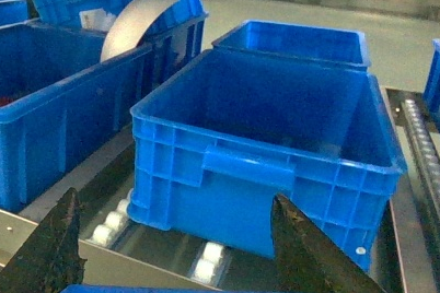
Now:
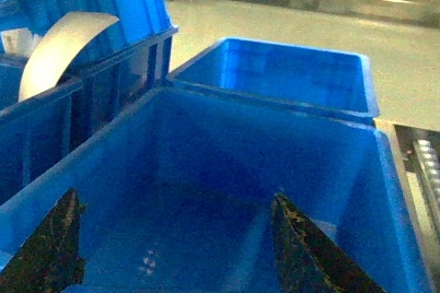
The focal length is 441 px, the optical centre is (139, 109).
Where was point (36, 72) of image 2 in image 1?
[117, 39]
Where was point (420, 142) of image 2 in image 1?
[407, 101]
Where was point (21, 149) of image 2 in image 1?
[116, 89]
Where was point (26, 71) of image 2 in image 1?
[108, 38]
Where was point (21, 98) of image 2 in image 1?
[107, 57]
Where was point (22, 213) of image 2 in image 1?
[151, 106]
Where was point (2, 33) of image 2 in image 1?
[81, 13]
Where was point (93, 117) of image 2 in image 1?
[153, 77]
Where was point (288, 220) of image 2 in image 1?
on the gripper
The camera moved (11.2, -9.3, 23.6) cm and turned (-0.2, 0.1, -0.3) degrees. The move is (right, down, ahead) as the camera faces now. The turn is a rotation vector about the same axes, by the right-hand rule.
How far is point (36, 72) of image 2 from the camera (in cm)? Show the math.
In image 1: (117, 39)
Lens distortion: small
Corrected for the turn = (117, 39) rotated by (0.2, -0.1, 0.3) degrees = (117, 37)
Disparity in x = 117 - 36 = 81 px
Pixels from centre = 117 - 139 = -22 px
Depth = (focal length * move right - pixels from centre * move ahead) / disparity = (441 * 11.2 - (-22) * 23.6) / 81 = (4939.2 - (-519.2)) / 81 = 5458.4 / 81 = 67.4 cm
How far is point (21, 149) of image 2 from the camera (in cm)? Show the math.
In image 1: (116, 89)
Lens distortion: small
Corrected for the turn = (116, 89) rotated by (0.2, -0.1, 0.3) degrees = (115, 87)
Disparity in x = 115 - 21 = 94 px
Pixels from centre = 115 - 139 = -24 px
Depth = (focal length * move right - pixels from centre * move ahead) / disparity = (441 * 11.2 - (-24) * 23.6) / 94 = (4939.2 - (-566.4)) / 94 = 5505.6 / 94 = 58.6 cm
